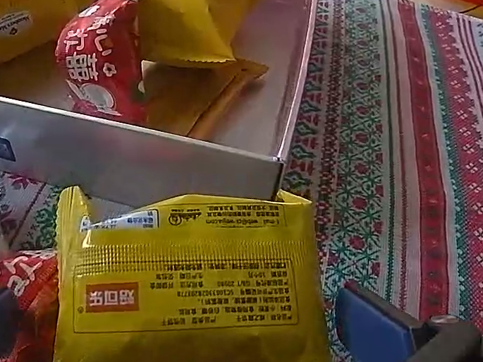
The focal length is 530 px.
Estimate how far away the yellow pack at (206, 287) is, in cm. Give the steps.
Actual size ≈ 7.2 cm
Edges: (59, 291), (320, 285)
Size in pixels = √((320 − 59)² + (291 − 285)²) = 261 px
Distance = focal length × actual size ÷ size in pixels = 530 × 7.2 ÷ 261 = 14.6 cm
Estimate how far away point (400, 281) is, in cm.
19.9
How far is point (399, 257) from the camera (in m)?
0.207
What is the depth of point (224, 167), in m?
0.187
